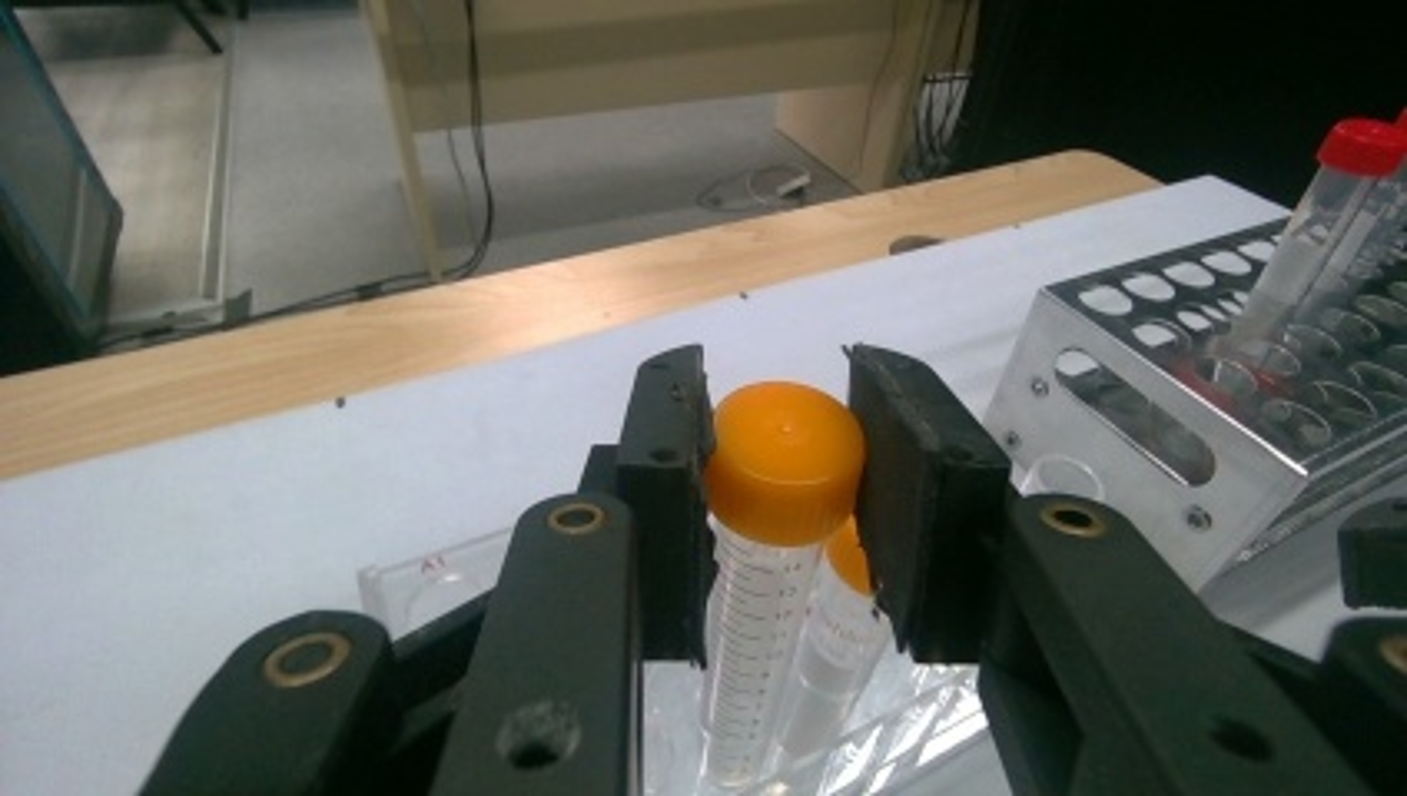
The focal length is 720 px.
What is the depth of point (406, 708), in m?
0.062
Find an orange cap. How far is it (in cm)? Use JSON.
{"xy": [788, 456], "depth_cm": 9.9}
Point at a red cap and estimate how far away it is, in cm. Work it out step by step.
Position in the image: (1365, 144)
Opposite edges: (1362, 121), (1362, 174)
Span in pixels = 174 - 121 = 53 px
Physical span ≈ 1.7 cm
Distance from the camera = focal length · physical span / span in pixels = 720 · 1.7 / 53 = 23.1 cm
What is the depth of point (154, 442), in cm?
31.2
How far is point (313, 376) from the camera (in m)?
0.349
